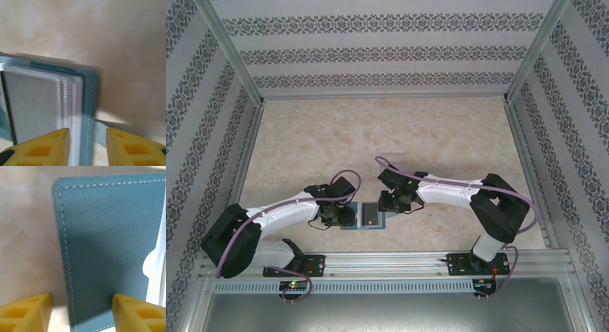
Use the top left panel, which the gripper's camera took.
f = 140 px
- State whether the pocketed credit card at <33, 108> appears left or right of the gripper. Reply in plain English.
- Relative to the gripper, the pocketed credit card at <33, 108> is on the left.
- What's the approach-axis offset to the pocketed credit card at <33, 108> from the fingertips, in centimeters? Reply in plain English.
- The approach depth from the fingertips to the pocketed credit card at <33, 108> is about 2.4 cm.
